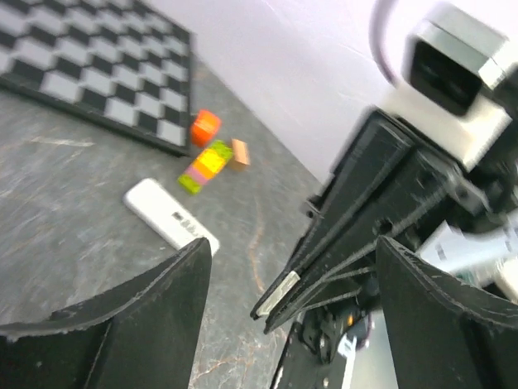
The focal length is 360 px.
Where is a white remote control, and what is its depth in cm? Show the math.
Location: (148, 200)
Endpoints: (159, 234), (184, 209)
Size in pixels = √((184 - 159)² + (234 - 209)²) = 35 px
True size ≈ 4.5 cm
Depth = focal length · true size / size in pixels = 360 · 4.5 / 35 = 46.3 cm
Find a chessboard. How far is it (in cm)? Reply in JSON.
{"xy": [93, 55], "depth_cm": 49.0}
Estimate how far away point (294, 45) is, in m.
0.684
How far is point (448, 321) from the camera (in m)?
0.079
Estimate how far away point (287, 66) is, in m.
0.707
